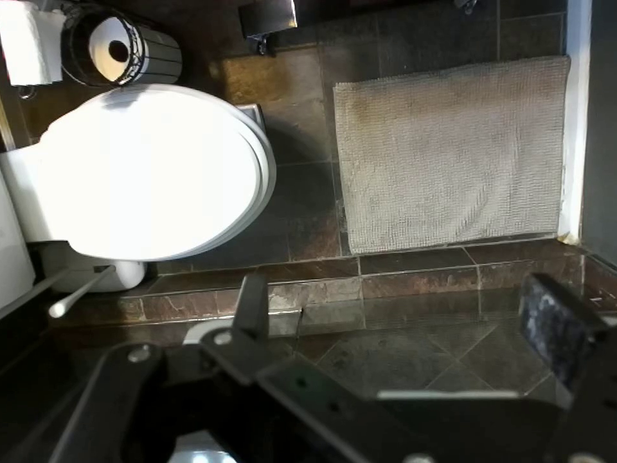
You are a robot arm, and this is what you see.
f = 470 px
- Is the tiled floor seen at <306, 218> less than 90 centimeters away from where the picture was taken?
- no
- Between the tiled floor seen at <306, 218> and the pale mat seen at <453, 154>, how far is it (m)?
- 0.442 meters
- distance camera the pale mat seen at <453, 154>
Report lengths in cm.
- 127.2 centimeters
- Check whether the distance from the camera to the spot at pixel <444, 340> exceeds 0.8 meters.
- yes
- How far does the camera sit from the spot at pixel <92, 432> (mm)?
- 85 millimeters
